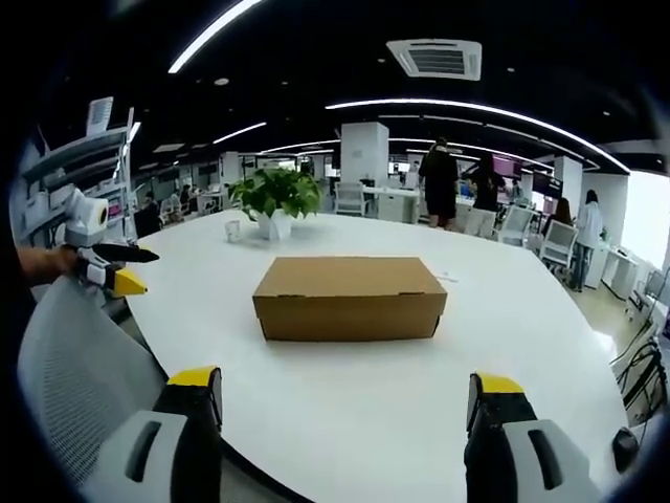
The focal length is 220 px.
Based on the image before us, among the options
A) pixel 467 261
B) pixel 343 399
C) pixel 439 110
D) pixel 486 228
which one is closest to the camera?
pixel 343 399

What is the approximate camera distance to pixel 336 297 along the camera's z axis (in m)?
0.312

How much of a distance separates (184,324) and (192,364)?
12.6 centimetres

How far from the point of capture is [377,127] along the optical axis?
4.776m

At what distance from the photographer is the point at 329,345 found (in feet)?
1.131

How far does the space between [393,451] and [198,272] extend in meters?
0.675

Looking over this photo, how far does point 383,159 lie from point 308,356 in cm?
606.8

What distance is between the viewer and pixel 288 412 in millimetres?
226

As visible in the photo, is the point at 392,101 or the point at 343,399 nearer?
the point at 343,399

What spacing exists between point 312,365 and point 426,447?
7.78 inches

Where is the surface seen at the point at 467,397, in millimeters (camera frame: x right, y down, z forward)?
(168, 175, 232)

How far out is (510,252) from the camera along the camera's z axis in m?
0.808

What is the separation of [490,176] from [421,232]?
2.159m

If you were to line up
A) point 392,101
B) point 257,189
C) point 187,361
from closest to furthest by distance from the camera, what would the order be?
point 187,361
point 257,189
point 392,101

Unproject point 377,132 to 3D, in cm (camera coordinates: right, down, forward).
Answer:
(84.3, -350.8, 483.9)

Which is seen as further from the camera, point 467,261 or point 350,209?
point 350,209

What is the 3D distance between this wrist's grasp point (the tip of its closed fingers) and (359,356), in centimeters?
20.9

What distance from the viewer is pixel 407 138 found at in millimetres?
5395

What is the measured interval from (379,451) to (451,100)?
4494 mm

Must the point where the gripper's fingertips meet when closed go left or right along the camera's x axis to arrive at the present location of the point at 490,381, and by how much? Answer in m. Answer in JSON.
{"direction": "right", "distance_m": 0.059}

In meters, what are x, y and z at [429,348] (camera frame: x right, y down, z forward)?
(0.141, 0.130, 0.331)

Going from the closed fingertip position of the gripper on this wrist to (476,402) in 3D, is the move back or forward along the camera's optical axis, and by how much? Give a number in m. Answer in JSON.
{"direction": "back", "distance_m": 0.057}

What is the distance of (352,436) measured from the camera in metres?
0.199

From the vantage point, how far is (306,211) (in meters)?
0.879

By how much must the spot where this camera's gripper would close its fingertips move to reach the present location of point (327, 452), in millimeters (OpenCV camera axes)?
(-30, 142, 52)

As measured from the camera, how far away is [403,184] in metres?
5.269

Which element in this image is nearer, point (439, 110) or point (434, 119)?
point (439, 110)
